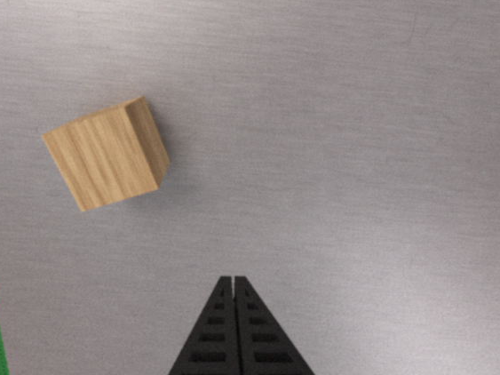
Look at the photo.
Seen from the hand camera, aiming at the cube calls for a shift up.
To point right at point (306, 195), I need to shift 2 in to the right and 0 in up.
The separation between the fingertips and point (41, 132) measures 5 in.
